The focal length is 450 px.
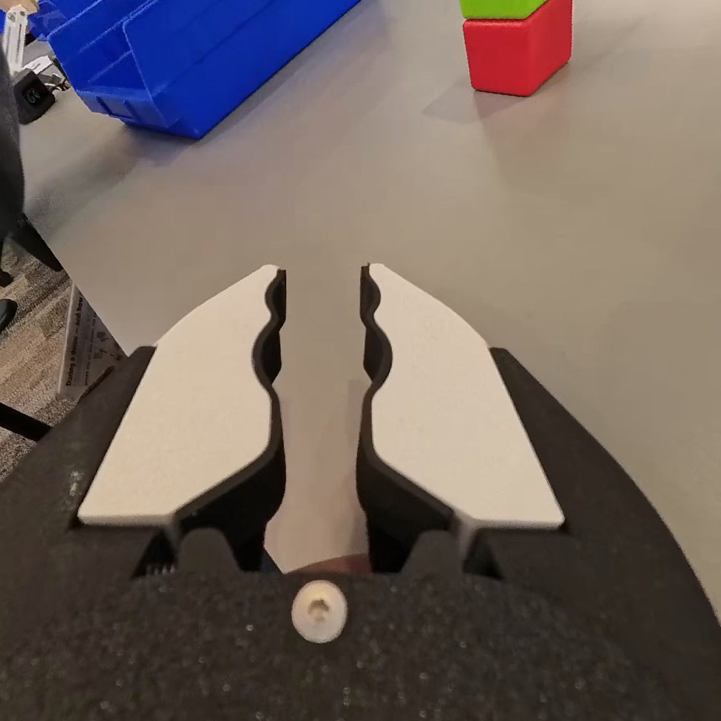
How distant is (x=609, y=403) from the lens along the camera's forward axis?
5.99 inches

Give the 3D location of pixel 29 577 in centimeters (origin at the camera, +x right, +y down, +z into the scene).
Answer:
(-4.2, 2.6, 5.7)

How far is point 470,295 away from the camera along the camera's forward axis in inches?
7.49

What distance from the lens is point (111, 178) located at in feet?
1.282

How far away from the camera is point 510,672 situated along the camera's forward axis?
51mm

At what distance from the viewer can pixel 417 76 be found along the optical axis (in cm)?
30.0

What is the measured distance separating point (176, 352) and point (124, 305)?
21.6 cm

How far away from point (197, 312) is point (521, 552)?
0.078 m

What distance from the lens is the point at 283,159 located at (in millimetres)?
300

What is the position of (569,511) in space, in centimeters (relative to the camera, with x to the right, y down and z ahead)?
(2.9, 2.0, 7.0)

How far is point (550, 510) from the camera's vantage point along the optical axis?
7.0 centimetres

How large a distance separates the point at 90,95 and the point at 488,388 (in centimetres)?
52.4

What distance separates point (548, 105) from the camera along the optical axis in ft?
0.775

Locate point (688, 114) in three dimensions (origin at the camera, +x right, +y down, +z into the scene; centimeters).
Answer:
(14.9, -11.5, 20.1)

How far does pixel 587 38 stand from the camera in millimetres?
256
